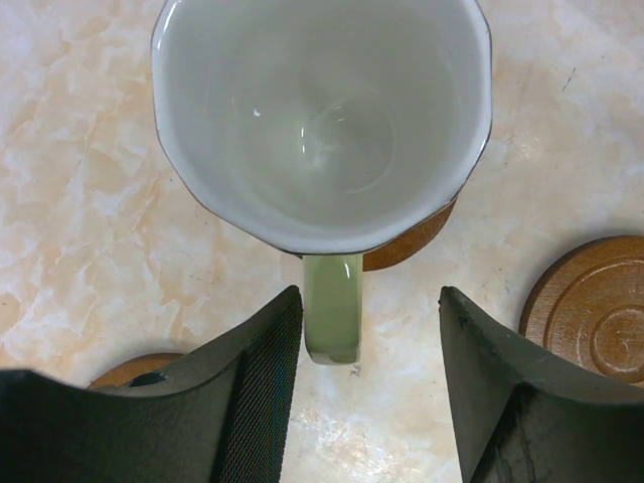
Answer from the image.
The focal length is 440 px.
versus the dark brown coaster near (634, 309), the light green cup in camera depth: closer
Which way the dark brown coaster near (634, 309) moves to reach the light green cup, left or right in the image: left.
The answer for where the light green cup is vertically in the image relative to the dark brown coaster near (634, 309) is up.
